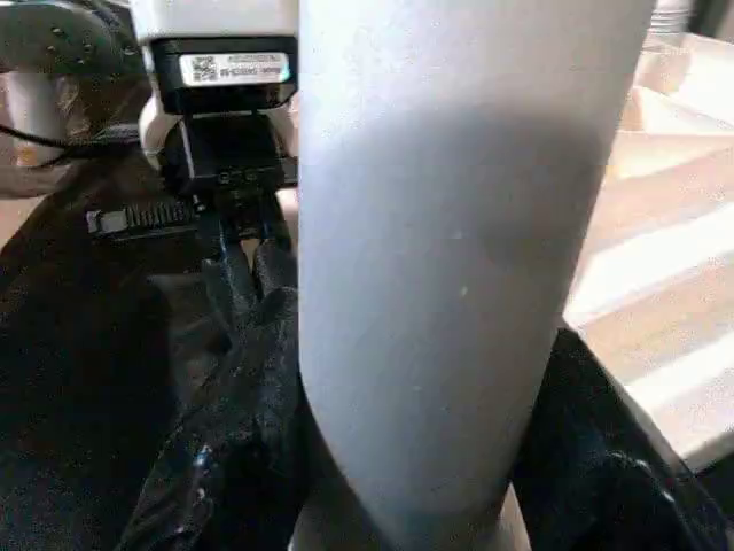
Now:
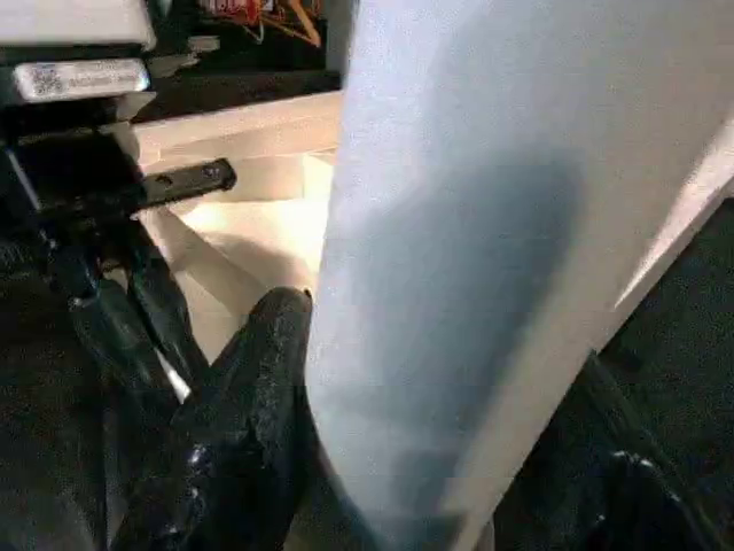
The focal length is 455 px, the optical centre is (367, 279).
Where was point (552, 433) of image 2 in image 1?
on the gripper
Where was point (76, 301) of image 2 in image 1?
[207, 261]
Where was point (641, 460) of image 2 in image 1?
on the gripper
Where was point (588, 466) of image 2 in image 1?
on the gripper
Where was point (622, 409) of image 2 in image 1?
on the gripper
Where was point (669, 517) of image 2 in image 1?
on the gripper
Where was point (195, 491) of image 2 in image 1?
on the gripper
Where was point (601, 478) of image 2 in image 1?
on the gripper
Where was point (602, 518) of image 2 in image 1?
on the gripper
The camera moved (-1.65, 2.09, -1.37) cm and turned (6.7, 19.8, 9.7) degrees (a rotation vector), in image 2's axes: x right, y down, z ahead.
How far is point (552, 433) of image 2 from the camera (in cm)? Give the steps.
Same point in image 1: it moves with the camera, so can't triangulate
Depth by eye ≈ 7.0 cm
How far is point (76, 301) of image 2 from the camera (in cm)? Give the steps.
Same point in image 1: (207, 261)
Lens distortion: small
Without the rotation = (207, 261) rotated by (-6.7, -19.8, -9.7) degrees = (-1, 365)
Parallax in x = -1 − 76 = -77 px
Pixels from centre = -1 − 367 = -368 px
Depth = (focal length × move right − pixels from centre × move ahead) ÷ parallax = (455 × (-1.65) − (-368) × (-1.37)) ÷ (-77) = (-750.75 − 504.16) ÷ (-77) = -1254.91 ÷ (-77) = 16.3 cm
